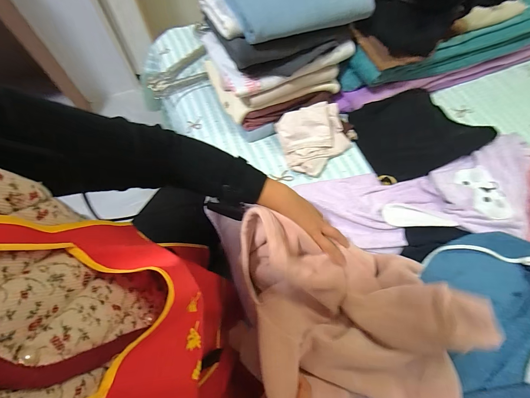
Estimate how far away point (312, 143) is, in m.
0.64
